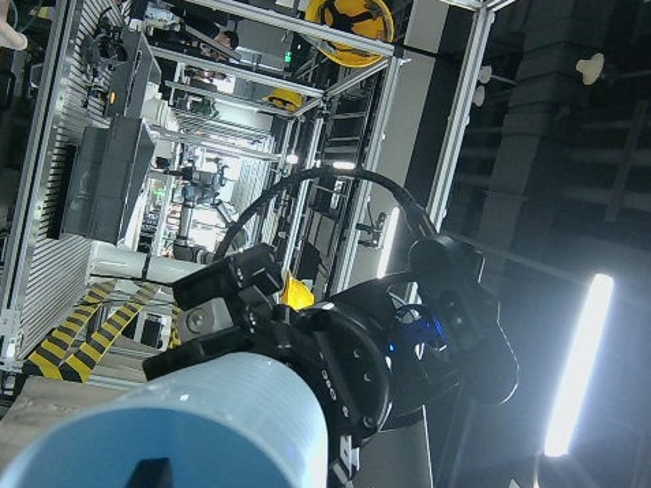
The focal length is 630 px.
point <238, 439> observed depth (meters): 0.13
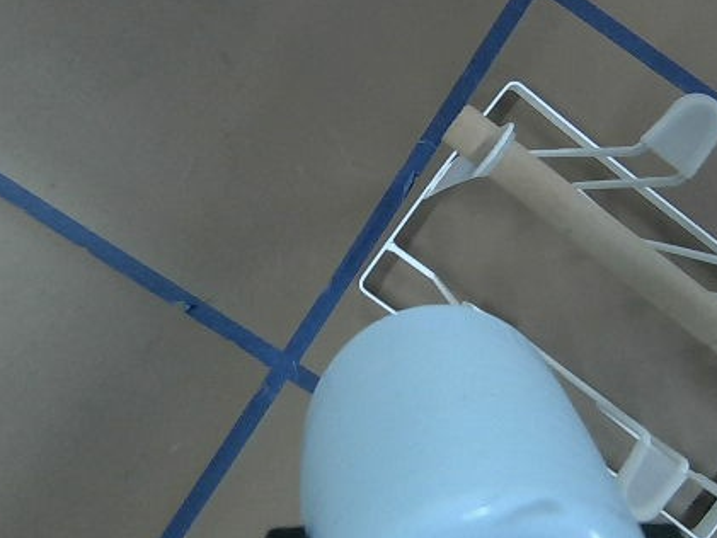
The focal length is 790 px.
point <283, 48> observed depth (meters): 0.41
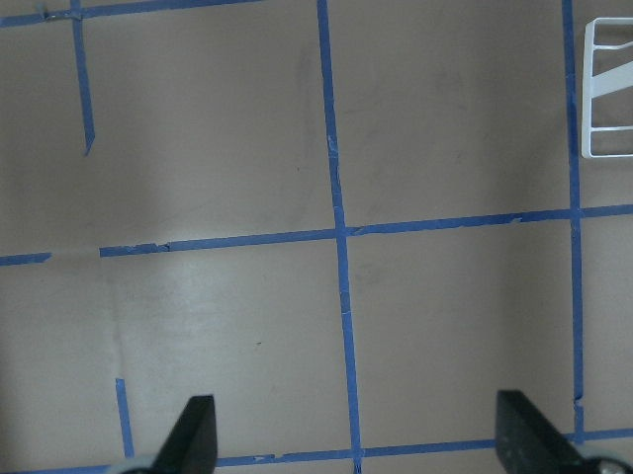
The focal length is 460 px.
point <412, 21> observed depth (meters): 0.45
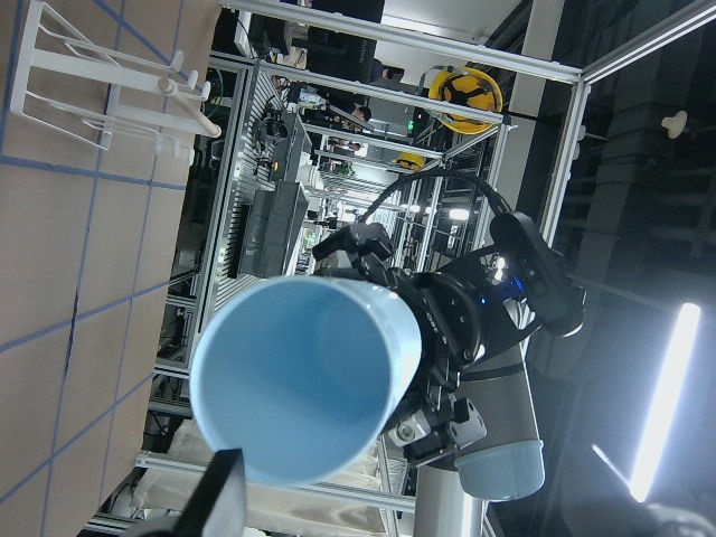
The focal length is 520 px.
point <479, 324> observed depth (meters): 0.32
